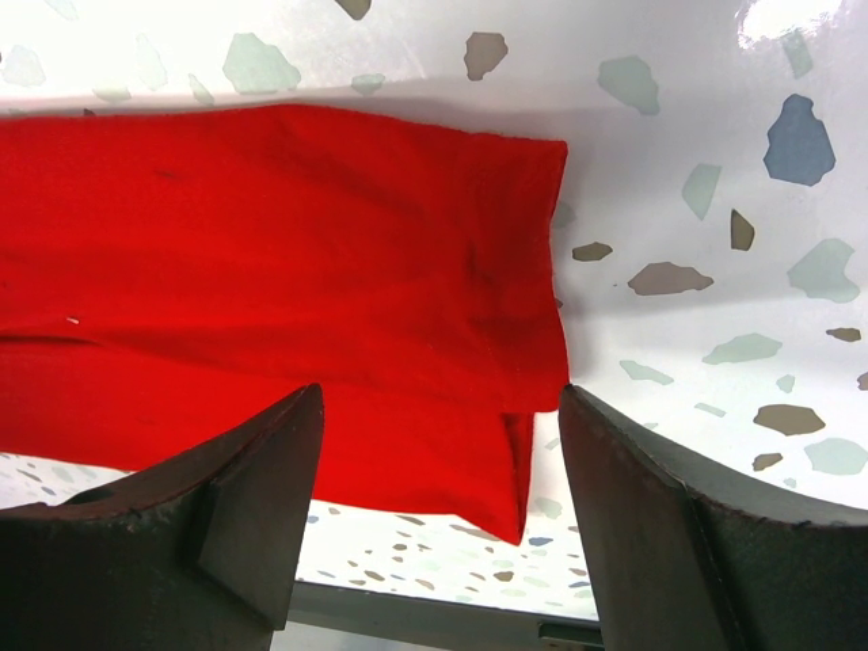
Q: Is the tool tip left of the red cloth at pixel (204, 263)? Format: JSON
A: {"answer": false}
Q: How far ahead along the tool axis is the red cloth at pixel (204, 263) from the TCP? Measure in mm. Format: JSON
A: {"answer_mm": 51}
